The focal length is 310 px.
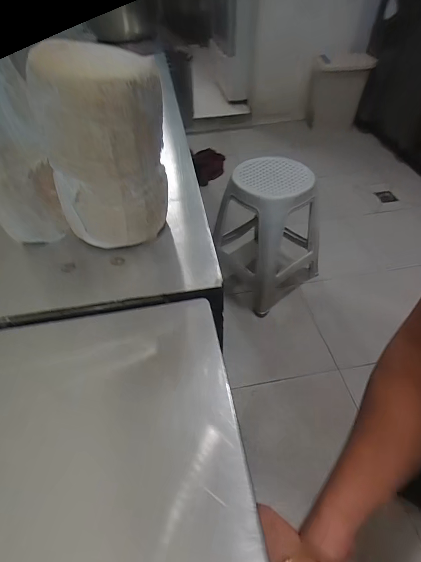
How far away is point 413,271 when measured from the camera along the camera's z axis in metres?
1.318

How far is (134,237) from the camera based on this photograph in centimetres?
29.7

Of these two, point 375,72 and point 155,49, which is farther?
point 375,72

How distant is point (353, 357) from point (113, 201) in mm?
1148

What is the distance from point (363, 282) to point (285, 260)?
332 mm

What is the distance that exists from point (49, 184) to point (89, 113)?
10.1 cm

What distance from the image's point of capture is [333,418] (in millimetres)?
922

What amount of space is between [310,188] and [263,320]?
1.655ft

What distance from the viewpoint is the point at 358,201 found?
5.408 ft

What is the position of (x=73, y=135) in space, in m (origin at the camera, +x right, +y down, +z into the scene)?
(-0.102, -0.108, 0.229)

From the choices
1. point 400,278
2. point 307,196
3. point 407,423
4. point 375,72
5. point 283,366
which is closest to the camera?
point 407,423

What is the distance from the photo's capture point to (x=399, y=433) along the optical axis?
32.1cm

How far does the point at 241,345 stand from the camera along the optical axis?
3.779 feet

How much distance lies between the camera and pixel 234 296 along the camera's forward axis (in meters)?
1.245

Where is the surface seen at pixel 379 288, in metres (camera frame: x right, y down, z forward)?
(0.696, 0.032, 1.272)

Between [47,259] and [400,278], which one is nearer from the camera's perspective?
[47,259]

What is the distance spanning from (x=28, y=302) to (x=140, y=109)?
0.225 metres

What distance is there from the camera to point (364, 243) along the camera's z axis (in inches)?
55.44

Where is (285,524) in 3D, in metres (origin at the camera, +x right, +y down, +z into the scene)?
(0.079, 0.259, 0.329)

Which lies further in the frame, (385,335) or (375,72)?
(375,72)

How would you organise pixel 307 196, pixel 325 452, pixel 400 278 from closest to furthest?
pixel 325 452 → pixel 307 196 → pixel 400 278

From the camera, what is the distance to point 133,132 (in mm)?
234

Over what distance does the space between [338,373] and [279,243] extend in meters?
0.552
